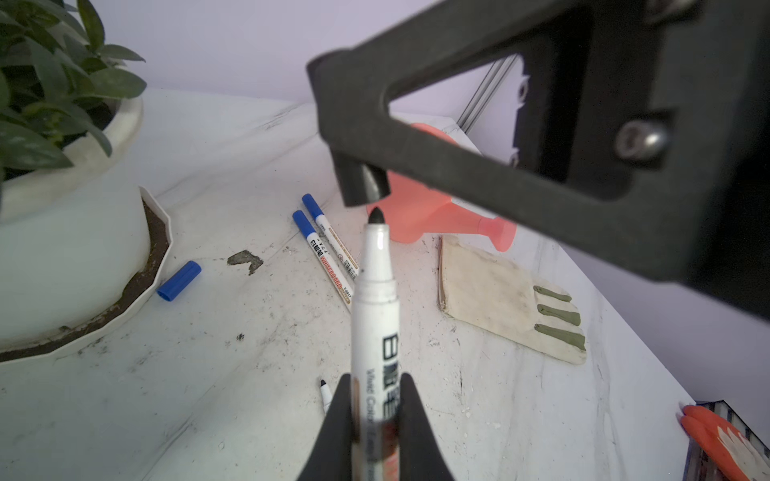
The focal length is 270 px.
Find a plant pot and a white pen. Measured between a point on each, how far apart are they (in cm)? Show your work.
Plant pot: pixel (73, 221), depth ~ 14.1 cm
White pen: pixel (375, 395), depth ~ 7.1 cm
Offset across the image ~ 16.5 cm
Depth offset = 14.1 - 7.1 = 7.0 cm
Straight-line distance = sqrt(offset across the image**2 + depth offset**2) = sqrt(16.5**2 + 7.0**2) = 17.9 cm
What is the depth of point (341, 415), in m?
0.067
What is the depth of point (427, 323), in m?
0.321
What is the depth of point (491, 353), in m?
0.335
